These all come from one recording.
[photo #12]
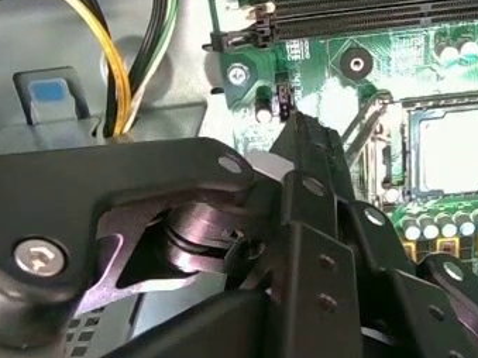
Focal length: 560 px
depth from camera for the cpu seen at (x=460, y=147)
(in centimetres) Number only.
20.8

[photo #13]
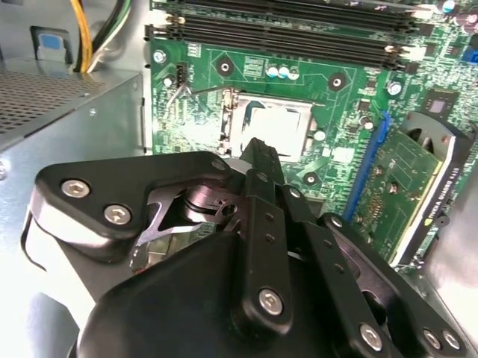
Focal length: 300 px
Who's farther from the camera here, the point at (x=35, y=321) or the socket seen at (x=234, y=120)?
socket seen at (x=234, y=120)

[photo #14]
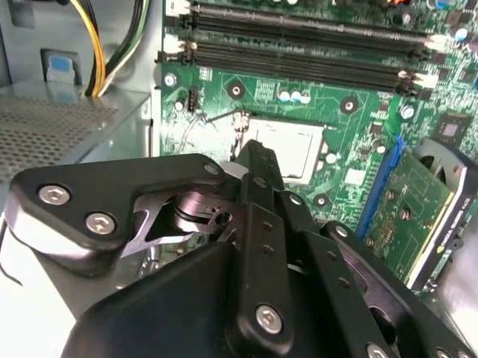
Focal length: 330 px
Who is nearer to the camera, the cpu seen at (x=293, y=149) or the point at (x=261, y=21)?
point at (x=261, y=21)

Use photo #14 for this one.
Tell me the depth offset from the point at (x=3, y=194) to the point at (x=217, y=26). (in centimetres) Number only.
8.7

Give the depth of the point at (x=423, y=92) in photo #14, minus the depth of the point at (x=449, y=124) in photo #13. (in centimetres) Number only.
3.5

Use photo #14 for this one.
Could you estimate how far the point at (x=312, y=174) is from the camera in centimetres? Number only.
23.9

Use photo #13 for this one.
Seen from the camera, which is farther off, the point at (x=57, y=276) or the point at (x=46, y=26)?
point at (x=46, y=26)

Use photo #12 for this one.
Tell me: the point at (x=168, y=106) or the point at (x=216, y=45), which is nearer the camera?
point at (x=216, y=45)

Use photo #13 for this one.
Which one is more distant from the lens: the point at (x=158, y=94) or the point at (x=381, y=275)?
point at (x=158, y=94)

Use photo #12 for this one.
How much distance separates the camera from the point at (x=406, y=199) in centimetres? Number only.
22.5

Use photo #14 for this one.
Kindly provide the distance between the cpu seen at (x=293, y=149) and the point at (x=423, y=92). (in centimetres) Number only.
8.5

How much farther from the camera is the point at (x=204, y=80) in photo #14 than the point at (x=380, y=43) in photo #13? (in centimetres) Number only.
3.3

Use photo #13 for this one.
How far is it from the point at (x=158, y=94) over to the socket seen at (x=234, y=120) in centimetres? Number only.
5.6

